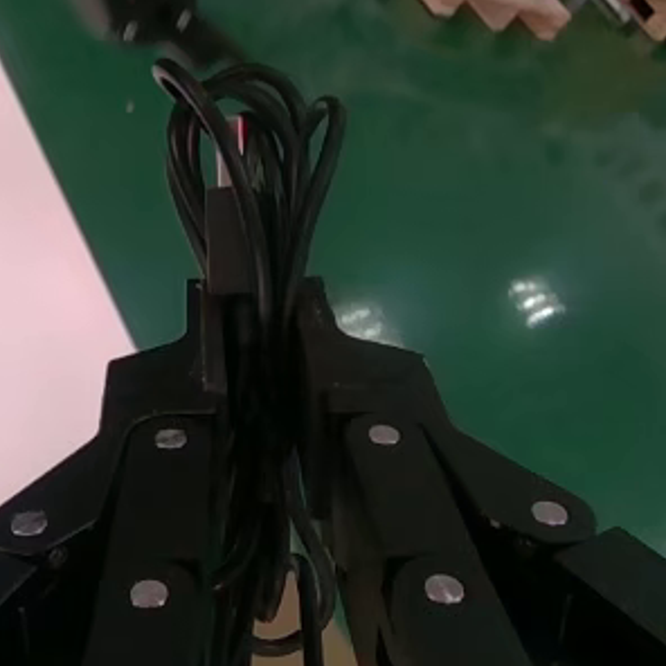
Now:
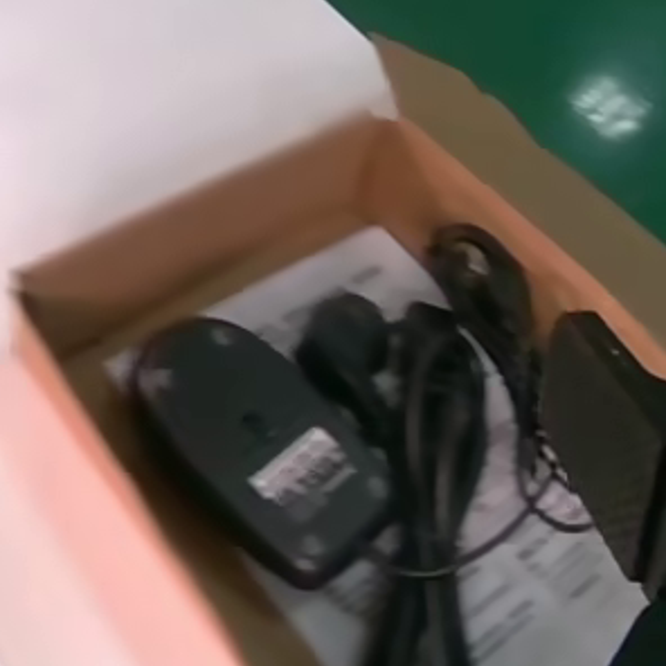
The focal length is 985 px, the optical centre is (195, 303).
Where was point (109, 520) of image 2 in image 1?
out of view
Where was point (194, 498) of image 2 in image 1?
out of view
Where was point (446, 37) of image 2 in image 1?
hidden
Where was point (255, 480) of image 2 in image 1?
out of view
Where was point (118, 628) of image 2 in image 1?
out of view
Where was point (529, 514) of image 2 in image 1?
out of view
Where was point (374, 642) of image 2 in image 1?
out of view
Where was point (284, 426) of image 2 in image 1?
out of view
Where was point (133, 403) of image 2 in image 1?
out of view
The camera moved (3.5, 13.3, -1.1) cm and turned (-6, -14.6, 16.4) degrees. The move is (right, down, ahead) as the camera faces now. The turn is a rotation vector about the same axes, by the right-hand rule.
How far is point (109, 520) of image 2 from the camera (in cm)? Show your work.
Match in image 1: out of view, so can't triangulate
Depth by eye ≈ 35.3 cm
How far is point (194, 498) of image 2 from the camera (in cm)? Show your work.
Match in image 1: out of view, so can't triangulate
Depth by eye ≈ 35.2 cm
